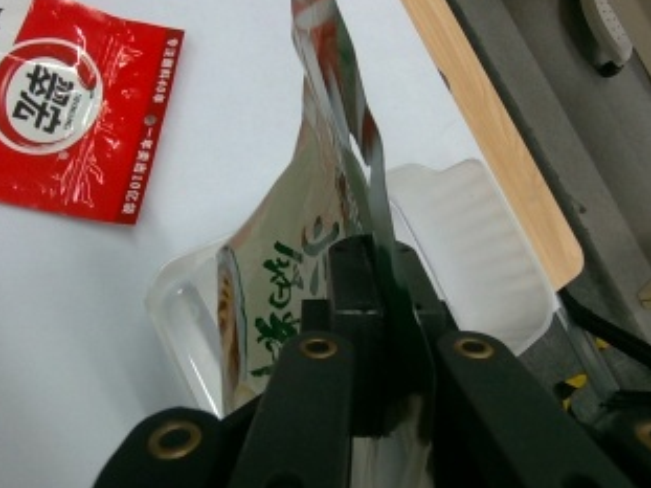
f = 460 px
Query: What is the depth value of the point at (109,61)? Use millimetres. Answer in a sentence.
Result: From the lens, the point at (109,61) is about 318 mm away.
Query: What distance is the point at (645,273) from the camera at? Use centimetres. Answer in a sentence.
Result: The point at (645,273) is at a depth of 144.5 cm.
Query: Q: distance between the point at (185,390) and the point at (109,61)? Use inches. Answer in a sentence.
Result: The Euclidean distance from the point at (185,390) to the point at (109,61) measures 9.1 in.
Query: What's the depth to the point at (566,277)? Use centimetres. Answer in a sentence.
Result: Relative to the camera, the point at (566,277) sits at a depth of 47.0 cm.
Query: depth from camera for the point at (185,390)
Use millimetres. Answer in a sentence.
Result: Measured from the camera, the point at (185,390) is 280 mm away.
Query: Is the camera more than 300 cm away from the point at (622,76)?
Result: No.
